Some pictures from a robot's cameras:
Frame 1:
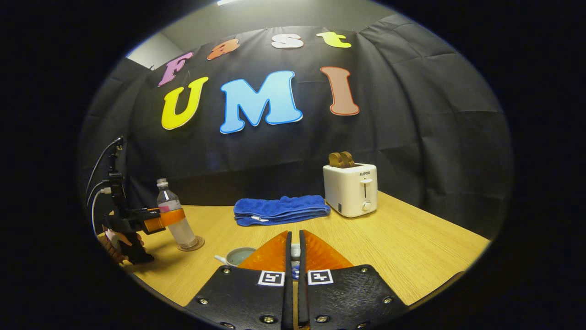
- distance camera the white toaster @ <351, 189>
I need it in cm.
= 38.1
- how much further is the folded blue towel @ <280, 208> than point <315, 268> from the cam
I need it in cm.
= 41.2
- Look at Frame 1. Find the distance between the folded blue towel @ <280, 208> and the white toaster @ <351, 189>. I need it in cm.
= 25.0
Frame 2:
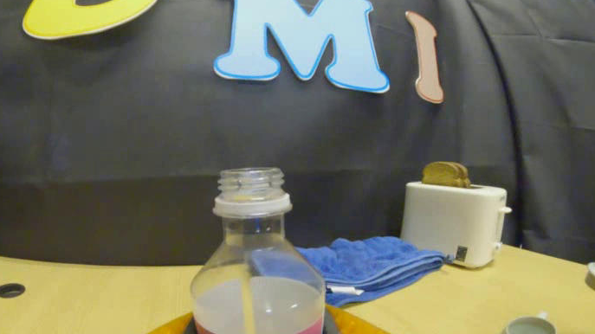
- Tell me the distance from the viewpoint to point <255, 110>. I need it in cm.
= 49.3
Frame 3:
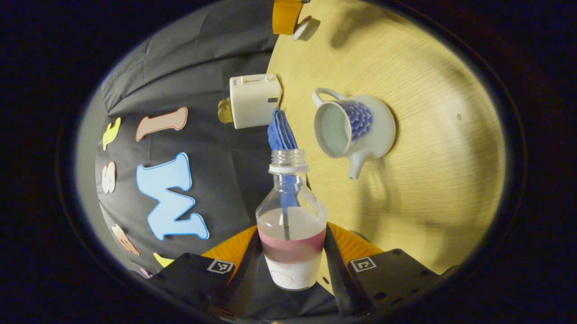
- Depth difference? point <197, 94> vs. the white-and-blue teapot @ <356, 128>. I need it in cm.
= 44.3
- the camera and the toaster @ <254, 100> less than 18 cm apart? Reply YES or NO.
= NO
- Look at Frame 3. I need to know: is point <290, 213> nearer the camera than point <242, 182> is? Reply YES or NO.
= YES
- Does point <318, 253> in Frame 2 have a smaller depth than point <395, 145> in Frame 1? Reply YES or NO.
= YES
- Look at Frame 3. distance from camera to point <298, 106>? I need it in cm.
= 37.0
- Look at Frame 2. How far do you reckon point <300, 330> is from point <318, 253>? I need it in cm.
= 40.1
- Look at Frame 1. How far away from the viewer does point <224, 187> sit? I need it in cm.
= 63.0
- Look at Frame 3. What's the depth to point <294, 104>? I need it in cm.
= 39.2
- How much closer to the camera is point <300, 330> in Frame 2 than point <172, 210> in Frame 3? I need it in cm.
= 31.4
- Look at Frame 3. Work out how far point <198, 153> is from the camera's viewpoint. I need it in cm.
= 50.1
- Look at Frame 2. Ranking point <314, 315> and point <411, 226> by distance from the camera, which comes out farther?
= point <411, 226>
